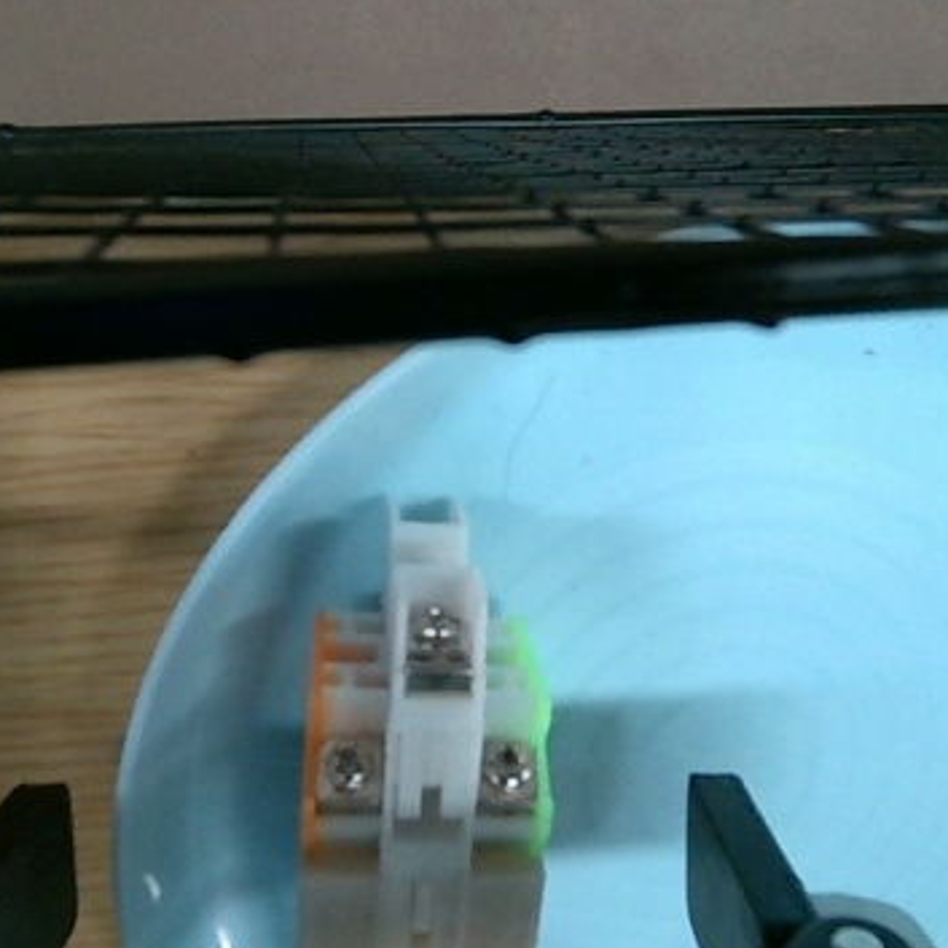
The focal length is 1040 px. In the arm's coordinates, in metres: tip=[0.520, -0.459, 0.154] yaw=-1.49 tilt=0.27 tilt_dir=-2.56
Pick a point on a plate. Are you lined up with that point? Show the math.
Plate: at (874, 640)
Going straight down, the gripper lands at: (386, 802)
Offset right in the image: about 0.079 m
Offset up in the image: about 0.022 m
Image right, in the arm's axes = (cos(yaw), sin(yaw)) = (cos(-1.49), sin(-1.49)) = (0.081, -0.997)
Image up, in the arm's axes = (-sin(yaw), cos(yaw)) = (0.997, 0.081)
Move = offset right * image right + offset up * image up = 0.079 * (0.081, -0.997) + 0.022 * (0.997, 0.081) = (0.028, -0.077) m
Goal = tip + move = (0.520, -0.459) + (0.028, -0.077) = (0.548, -0.536) m
Distance to move = sqrt(0.028^2 + (-0.077)^2) = 0.082 m
Lined up (within 0.02 m)? 0.082 >= 0.02, so no
